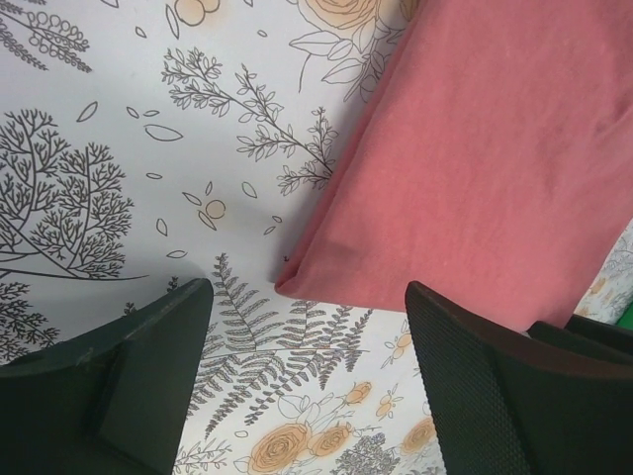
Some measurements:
depth at point (95,314)	0.134 metres
depth reading for point (446,377)	0.102 metres
lens-to-point (345,150) distance	0.154 metres
